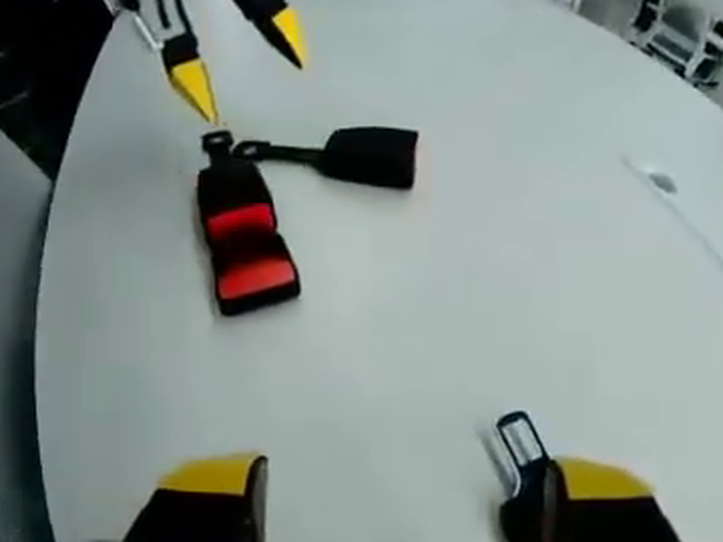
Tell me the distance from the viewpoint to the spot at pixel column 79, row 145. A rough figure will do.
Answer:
37 cm
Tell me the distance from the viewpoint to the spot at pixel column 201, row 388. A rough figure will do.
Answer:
22 cm
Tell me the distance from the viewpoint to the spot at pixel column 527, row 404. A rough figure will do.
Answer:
23 cm
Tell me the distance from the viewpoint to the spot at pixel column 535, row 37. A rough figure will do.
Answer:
69 cm
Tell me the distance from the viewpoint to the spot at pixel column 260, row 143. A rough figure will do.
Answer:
36 cm
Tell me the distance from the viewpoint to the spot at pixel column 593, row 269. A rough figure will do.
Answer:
30 cm
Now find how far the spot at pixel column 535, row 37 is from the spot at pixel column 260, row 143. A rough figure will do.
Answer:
64 cm
